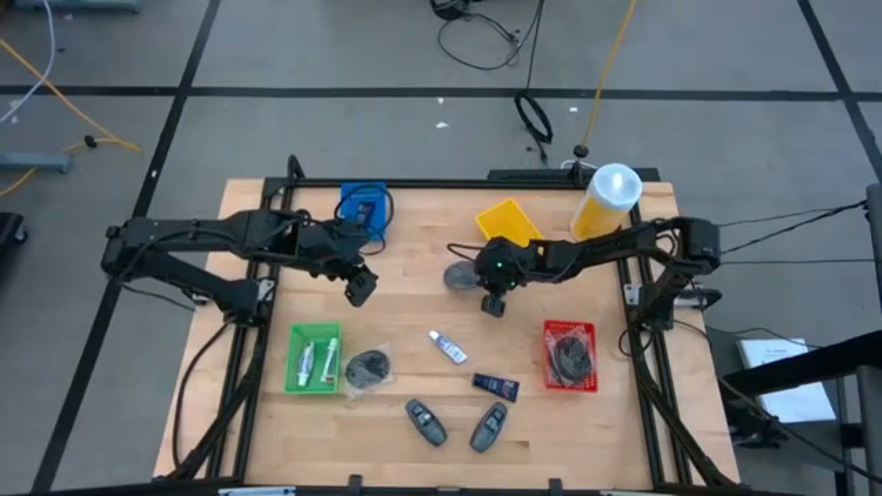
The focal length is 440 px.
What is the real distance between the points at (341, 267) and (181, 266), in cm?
29.5
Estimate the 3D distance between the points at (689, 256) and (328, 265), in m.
0.581
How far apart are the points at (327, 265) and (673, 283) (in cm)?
61.8
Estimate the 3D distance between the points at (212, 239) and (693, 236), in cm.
73.6
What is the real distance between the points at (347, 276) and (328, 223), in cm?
14.9
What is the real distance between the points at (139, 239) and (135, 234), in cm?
0.9
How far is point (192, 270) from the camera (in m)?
0.810
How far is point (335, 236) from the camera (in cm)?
65.4
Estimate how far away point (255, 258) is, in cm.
64.8
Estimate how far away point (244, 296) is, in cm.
90.5
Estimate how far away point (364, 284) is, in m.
0.739
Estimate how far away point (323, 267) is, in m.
0.737
